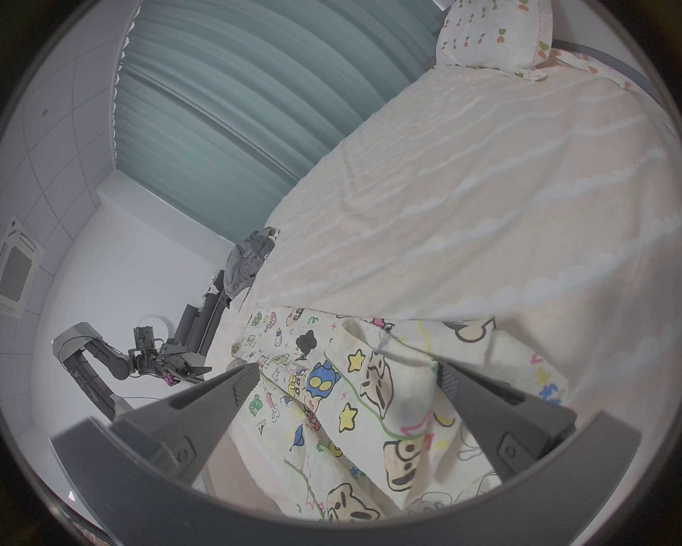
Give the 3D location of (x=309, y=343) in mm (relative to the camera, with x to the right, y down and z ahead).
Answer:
(-45, 101, 254)

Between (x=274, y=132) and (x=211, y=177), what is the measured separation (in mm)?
919

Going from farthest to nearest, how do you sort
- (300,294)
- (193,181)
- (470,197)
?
(193,181)
(300,294)
(470,197)

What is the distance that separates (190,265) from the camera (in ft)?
6.93

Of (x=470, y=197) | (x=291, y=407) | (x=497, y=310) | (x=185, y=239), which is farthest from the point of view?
(x=185, y=239)

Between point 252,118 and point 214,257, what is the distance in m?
1.94

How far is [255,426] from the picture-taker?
0.26 metres

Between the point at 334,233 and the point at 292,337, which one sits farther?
the point at 334,233

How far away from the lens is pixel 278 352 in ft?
1.05

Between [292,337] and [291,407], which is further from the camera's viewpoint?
[292,337]

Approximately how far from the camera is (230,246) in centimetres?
249.9

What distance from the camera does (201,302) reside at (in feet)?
7.19

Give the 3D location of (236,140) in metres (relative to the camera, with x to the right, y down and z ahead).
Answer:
(-0.892, -1.133, 1.226)

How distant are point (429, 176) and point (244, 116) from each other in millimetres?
1634

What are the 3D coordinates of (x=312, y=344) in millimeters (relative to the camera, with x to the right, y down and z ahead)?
(-40, 101, 248)

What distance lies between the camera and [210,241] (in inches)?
90.13

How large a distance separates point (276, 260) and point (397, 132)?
562 millimetres

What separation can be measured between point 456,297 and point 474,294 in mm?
15

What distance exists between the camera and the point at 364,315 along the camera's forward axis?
0.21 meters

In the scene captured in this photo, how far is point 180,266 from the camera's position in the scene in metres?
2.02

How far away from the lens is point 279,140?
1250 millimetres

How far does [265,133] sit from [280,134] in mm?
134

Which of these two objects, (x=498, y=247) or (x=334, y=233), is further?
(x=334, y=233)
